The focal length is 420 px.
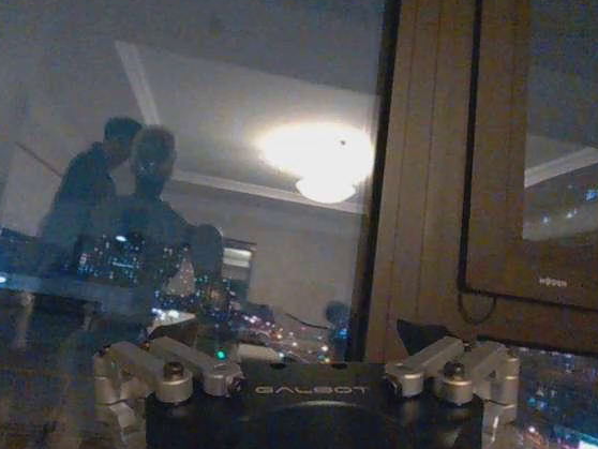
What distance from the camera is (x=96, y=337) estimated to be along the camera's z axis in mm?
446

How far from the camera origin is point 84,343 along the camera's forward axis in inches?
17.41

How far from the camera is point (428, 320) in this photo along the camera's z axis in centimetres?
47.8

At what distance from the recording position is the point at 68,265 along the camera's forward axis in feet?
1.500
